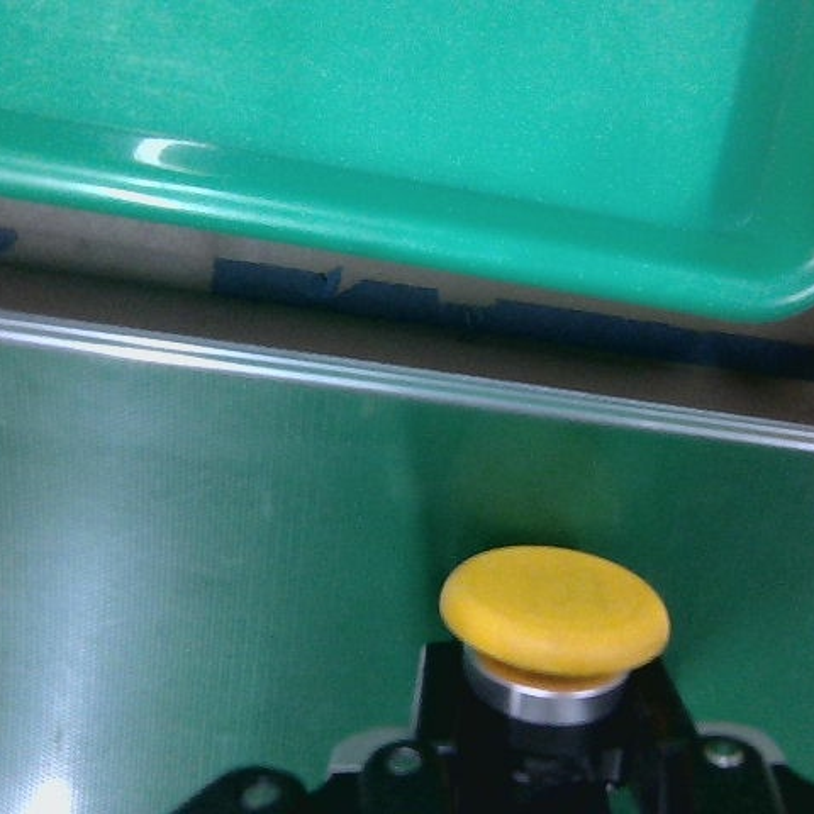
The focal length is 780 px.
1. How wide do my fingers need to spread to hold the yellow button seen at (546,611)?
4.0cm
